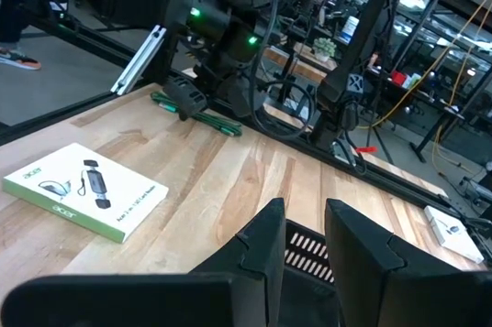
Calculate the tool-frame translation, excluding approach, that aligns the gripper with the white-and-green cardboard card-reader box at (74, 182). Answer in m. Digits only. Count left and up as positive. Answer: [0.212, -0.064]
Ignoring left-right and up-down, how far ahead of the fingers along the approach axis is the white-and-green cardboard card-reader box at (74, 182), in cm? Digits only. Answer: 16.6
